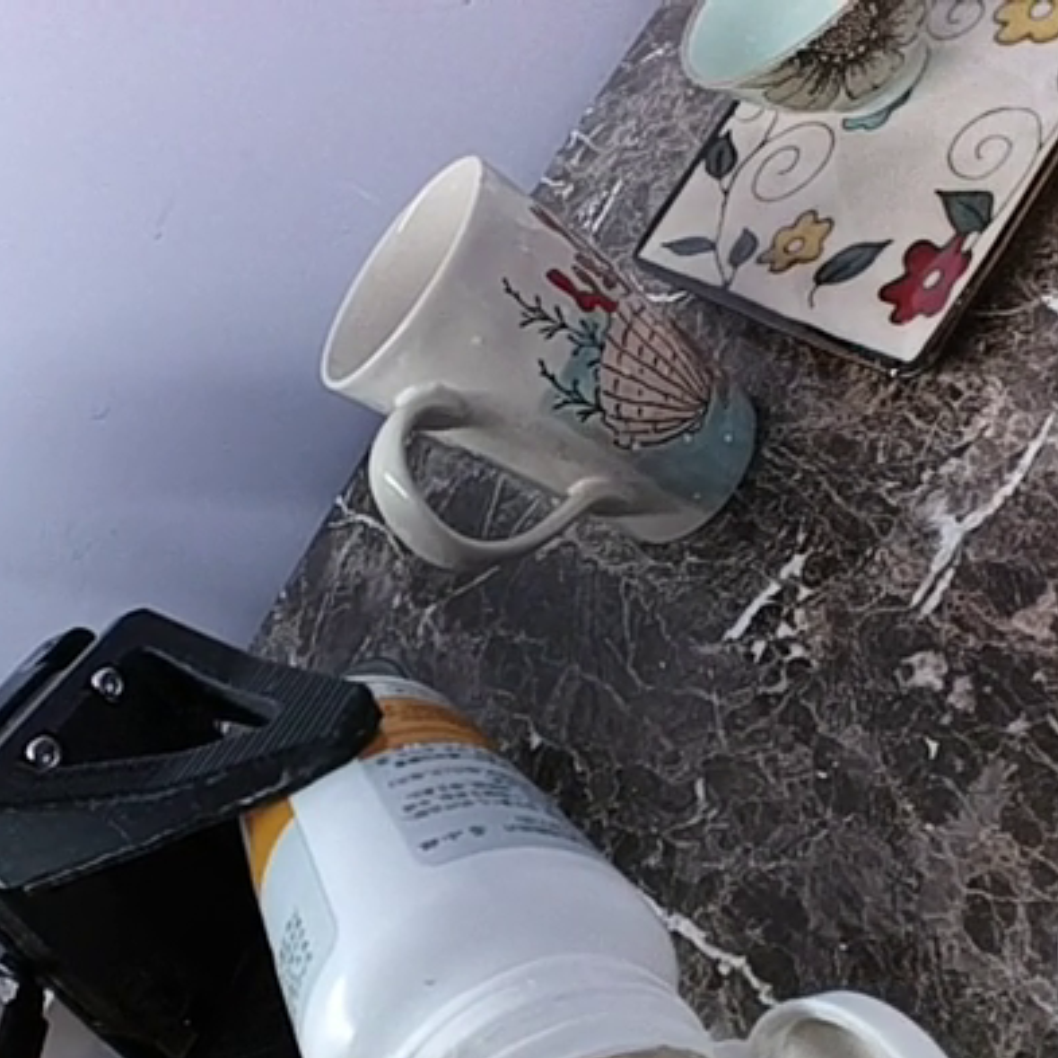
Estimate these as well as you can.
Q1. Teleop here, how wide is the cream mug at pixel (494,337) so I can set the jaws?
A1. 15.0 cm

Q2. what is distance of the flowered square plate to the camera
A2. 29.4 cm

